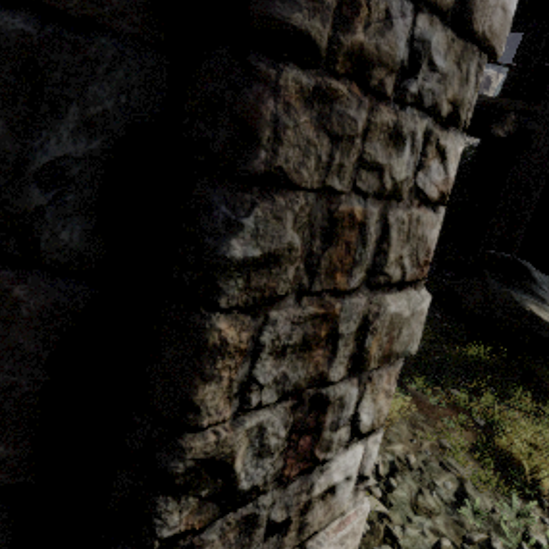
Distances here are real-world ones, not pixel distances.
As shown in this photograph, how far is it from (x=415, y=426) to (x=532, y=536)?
3.43ft

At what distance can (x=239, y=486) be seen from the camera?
6.54ft

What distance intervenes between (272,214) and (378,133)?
1.68 feet

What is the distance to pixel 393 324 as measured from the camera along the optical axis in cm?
240

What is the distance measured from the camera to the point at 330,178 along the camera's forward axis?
1.78 m

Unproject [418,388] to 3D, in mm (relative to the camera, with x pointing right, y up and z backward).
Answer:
(1191, -877, -4966)

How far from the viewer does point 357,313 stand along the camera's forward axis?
86.7 inches

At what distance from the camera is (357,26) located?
1.62 meters

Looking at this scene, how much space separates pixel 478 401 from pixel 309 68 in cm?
422

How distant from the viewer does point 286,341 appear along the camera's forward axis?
1909mm

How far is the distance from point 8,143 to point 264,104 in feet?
2.10

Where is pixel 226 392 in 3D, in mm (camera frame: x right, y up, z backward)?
(-108, -300, -1766)

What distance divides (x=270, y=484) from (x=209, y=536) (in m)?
0.26

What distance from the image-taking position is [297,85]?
1526 millimetres

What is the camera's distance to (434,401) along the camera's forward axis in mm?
4859

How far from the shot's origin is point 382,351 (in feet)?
7.86

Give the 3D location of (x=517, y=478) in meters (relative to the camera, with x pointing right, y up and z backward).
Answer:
(1.69, -1.37, -4.24)
